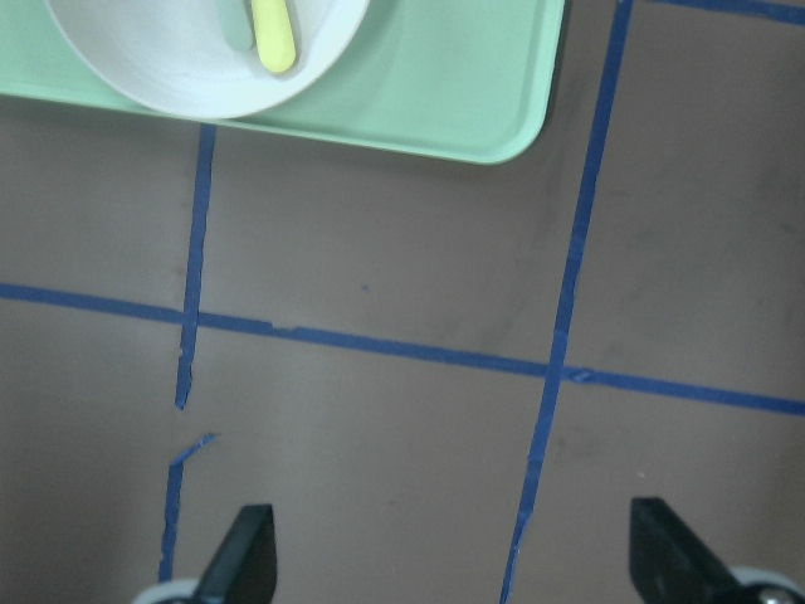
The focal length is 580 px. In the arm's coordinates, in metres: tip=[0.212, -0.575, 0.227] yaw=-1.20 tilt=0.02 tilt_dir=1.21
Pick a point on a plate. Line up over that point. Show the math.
Plate: pixel (164, 53)
Spot straight below the gripper: (430, 358)
Error right in the image ≈ -0.157 m
Error up in the image ≈ 0.194 m
Image right, in the arm's axes = (cos(yaw), sin(yaw)) = (cos(-1.20), sin(-1.20)) = (0.362, -0.932)
Image up, in the arm's axes = (-sin(yaw), cos(yaw)) = (0.932, 0.362)
Move = error right * image right + error up * image up = -0.157 * (0.362, -0.932) + 0.194 * (0.932, 0.362) = (0.124, 0.217) m
Goal = tip + move = (0.212, -0.575) + (0.124, 0.217) = (0.336, -0.358) m
Length of the move = sqrt(0.124^2 + 0.217^2) = 0.250 m
Lined up before moving (within 0.02 m)? 0.250 >= 0.02, so no
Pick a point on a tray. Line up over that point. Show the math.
Tray: pixel (437, 78)
Spot straight below the gripper: (430, 358)
Error right in the image ≈ 0.007 m
Error up in the image ≈ 0.175 m
Image right, in the arm's axes = (cos(yaw), sin(yaw)) = (cos(-1.20), sin(-1.20)) = (0.362, -0.932)
Image up, in the arm's axes = (-sin(yaw), cos(yaw)) = (0.932, 0.362)
Move = error right * image right + error up * image up = 0.007 * (0.362, -0.932) + 0.175 * (0.932, 0.362) = (0.166, 0.057) m
Goal = tip + move = (0.212, -0.575) + (0.166, 0.057) = (0.378, -0.518) m
Length of the move = sqrt(0.166^2 + 0.057^2) = 0.176 m
Lined up before moving (within 0.02 m)? 0.176 >= 0.02, so no
